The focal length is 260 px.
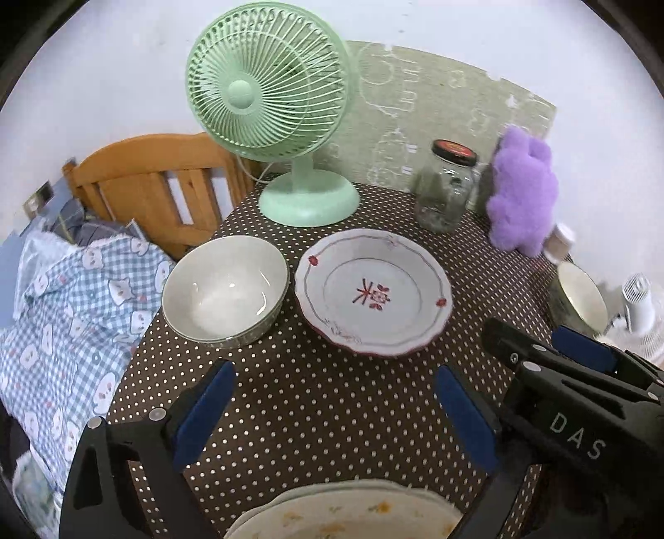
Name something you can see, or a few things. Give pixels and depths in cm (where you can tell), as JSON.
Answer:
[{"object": "dotted table", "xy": [316, 397], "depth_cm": 22.2}, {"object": "scalloped plate", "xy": [374, 292], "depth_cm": 29.5}, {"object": "white bowl", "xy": [226, 285], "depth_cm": 26.2}, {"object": "green fan", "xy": [270, 82], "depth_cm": 18.0}, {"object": "checked bedding", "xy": [70, 298]}]

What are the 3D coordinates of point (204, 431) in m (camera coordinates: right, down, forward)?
(-0.047, 0.052, 0.074)

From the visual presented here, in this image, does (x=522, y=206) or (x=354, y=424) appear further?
(x=522, y=206)

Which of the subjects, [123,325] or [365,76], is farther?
[123,325]

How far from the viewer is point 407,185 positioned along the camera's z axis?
459 millimetres

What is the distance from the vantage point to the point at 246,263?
0.257 m

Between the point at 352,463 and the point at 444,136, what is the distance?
1.611ft

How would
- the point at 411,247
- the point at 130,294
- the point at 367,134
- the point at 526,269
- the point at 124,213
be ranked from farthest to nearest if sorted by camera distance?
the point at 124,213 > the point at 130,294 > the point at 367,134 > the point at 526,269 > the point at 411,247

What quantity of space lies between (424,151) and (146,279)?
0.769 metres

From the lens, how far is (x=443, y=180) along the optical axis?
306mm

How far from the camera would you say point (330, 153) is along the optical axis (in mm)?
442

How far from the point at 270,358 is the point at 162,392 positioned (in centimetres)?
12.7

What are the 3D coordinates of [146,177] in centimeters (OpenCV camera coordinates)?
(-51.8, -30.7, 51.1)

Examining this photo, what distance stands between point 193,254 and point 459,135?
1.484 feet

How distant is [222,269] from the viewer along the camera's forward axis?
10.10 inches

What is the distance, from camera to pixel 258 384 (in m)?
0.226

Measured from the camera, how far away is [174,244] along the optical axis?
719 mm

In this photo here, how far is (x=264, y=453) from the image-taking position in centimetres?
18.5
